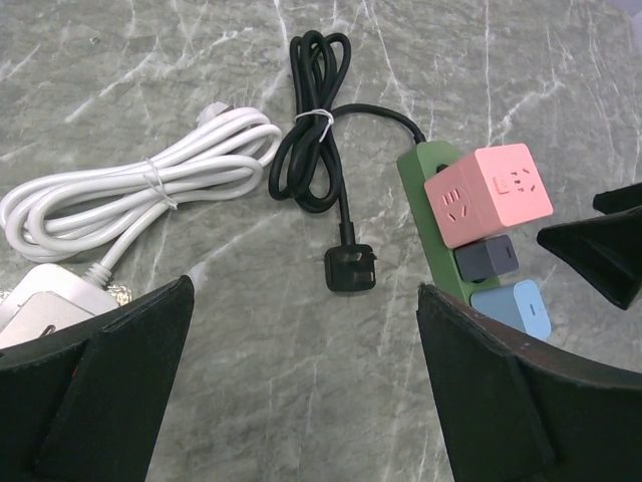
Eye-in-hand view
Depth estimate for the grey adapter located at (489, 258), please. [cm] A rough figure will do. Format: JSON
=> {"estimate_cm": 29}
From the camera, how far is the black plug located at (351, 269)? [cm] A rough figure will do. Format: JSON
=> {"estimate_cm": 29}
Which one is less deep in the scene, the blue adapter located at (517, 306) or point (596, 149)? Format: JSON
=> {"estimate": "blue adapter located at (517, 306)"}
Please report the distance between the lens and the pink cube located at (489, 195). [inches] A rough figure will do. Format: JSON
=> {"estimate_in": 11}
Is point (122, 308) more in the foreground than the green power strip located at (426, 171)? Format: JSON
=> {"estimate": true}
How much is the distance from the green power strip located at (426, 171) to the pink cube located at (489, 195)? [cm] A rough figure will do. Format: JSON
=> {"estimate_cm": 7}
